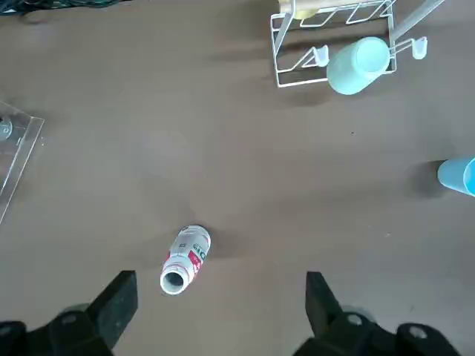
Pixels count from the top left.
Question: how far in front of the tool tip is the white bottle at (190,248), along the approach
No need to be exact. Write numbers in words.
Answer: thirty centimetres

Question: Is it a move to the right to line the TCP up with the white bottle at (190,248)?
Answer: no

